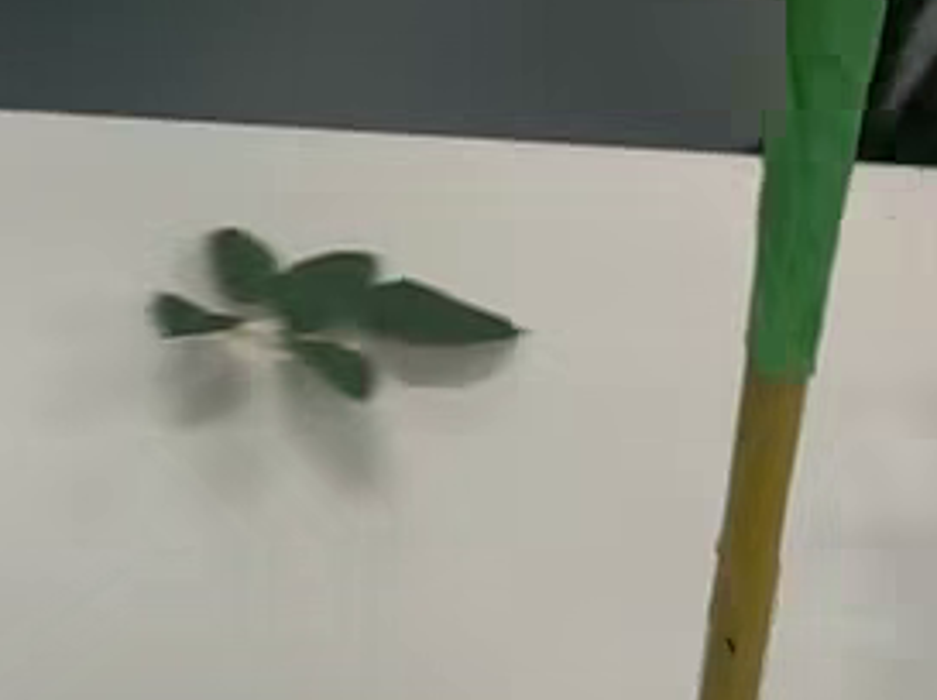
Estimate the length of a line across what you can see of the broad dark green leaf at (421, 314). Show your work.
Real span ~ 6.0 cm
Edge pixels: (370, 302), (513, 338)
Span in pixels = sqrt((513 - 370)**2 + (338 - 302)**2) = 147 px
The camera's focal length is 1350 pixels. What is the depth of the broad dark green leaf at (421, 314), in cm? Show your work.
Depth = focal length * real span / span in pixels = 1350 * 6.0 / 147 = 55.1 cm
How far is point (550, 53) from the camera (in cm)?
207.4
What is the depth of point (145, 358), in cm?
46.5
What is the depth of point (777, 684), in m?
0.49
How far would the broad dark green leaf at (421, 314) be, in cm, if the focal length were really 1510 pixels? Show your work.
Depth = focal length * real span / span in pixels = 1510 * 6.0 / 147 = 61.6 cm
